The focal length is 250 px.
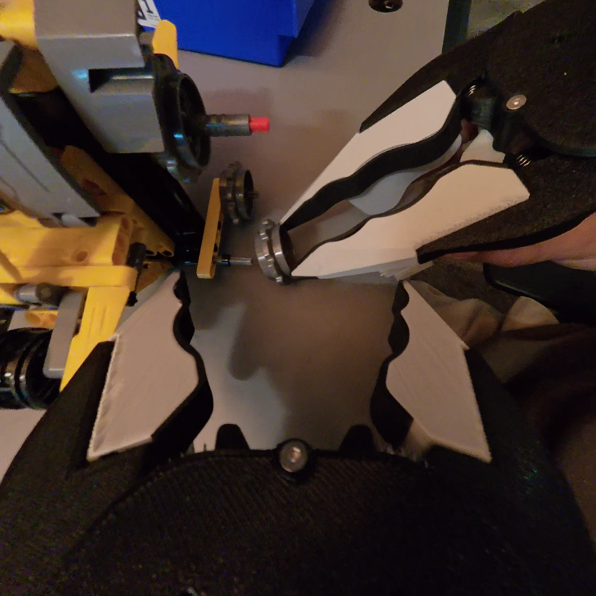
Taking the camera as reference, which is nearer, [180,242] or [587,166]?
[587,166]

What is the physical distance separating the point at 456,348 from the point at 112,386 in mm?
106

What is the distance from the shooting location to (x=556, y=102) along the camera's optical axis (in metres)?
0.087

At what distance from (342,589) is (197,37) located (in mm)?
357

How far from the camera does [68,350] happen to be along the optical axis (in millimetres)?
85

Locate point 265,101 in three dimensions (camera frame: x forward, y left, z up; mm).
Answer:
(222, 29, 174)

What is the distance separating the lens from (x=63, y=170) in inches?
2.67

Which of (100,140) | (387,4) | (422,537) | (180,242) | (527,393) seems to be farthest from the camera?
(387,4)

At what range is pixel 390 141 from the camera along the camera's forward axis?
11.9 cm

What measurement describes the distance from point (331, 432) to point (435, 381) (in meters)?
0.086

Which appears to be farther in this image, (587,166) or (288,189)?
(288,189)

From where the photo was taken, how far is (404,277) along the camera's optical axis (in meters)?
0.154

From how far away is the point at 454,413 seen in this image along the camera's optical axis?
64mm

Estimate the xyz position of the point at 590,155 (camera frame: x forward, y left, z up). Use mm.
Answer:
(82, -96, 47)

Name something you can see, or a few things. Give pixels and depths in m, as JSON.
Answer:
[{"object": "bare thin axle", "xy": [240, 260], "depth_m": 0.159}, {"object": "yellow beam", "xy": [211, 232], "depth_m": 0.151}, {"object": "blue bin", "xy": [245, 29], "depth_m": 0.212}]

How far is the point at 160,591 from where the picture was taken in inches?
1.44

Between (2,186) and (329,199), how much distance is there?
0.410 ft

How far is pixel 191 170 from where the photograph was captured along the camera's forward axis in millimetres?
99
